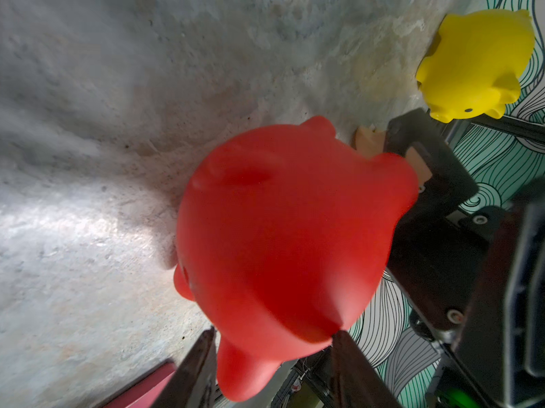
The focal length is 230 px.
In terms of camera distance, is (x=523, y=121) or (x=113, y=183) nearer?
(x=113, y=183)

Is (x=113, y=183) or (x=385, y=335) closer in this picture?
(x=113, y=183)

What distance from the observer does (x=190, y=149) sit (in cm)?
11.7

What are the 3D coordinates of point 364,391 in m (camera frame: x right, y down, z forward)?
(0.025, 0.048, 0.062)

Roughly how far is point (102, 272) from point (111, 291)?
0.049 feet

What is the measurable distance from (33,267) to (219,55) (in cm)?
11.4

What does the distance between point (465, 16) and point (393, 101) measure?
11.5 cm

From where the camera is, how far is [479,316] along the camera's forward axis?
82 millimetres

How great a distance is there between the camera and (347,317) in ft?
0.283

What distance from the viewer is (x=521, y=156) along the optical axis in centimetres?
67.2

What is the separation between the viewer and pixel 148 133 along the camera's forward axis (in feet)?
0.325

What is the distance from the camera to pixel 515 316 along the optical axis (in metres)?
0.078

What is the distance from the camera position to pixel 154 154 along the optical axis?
0.105 metres

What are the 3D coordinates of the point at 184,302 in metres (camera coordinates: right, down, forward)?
(-0.068, 0.071, 0.175)

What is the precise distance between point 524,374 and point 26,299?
193 mm

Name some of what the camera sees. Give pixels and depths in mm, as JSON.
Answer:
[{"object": "peach-pink piggy bank", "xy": [367, 141], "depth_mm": 252}, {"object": "yellow piggy bank", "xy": [472, 63], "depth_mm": 268}]

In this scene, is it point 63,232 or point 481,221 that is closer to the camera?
point 63,232

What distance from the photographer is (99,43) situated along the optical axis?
2.97 inches
